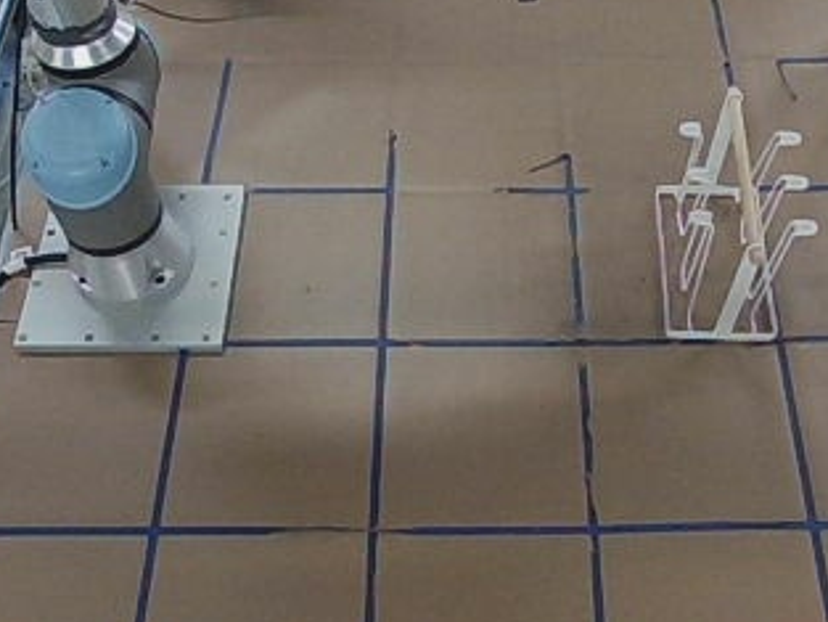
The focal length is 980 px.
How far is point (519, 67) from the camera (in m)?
1.409
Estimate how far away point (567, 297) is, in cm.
121.0
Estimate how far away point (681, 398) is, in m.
1.141
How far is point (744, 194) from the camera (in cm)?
105.5
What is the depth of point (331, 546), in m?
1.054
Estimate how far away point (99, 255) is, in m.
1.140
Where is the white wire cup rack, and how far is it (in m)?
(726, 239), 1.237 m
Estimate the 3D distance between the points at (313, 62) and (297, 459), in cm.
63.5
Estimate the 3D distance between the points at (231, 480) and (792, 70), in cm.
96.7
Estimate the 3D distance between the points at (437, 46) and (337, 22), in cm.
15.9
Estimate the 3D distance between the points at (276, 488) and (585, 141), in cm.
63.9
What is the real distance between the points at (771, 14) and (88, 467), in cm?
114.7
